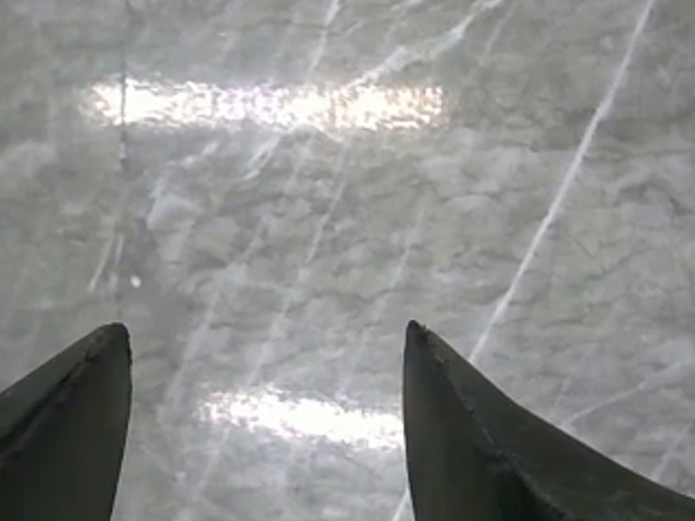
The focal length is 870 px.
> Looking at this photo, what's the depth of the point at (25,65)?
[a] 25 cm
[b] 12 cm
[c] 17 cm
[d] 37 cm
d
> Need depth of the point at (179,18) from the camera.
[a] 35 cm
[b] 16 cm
a
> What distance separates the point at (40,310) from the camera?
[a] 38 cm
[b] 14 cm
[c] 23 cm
a
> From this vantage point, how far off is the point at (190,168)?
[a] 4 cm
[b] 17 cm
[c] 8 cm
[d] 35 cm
d
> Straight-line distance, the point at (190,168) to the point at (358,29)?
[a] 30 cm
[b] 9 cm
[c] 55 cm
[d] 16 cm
b
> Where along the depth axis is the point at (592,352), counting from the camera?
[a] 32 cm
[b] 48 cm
a
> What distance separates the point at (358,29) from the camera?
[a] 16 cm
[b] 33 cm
b
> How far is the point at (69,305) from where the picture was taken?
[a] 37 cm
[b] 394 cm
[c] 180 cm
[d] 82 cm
a
